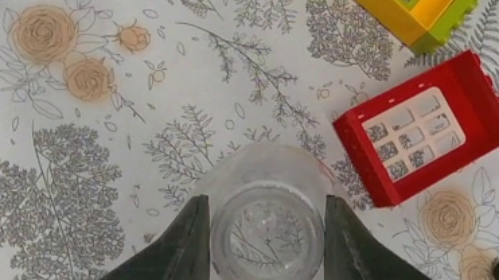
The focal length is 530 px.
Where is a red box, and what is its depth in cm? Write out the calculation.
Pixel: (456, 86)
Edge pixels: (356, 166), (493, 93)
Size in pixels = sqrt((493 - 356)^2 + (166 - 93)^2) = 155 px
Physical size: about 10.2 cm
Distance from the camera = focal length * physical size / size in pixels = 530 * 10.2 / 155 = 34.9 cm
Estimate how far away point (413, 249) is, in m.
0.34
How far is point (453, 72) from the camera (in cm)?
35.9
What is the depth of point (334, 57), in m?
0.36
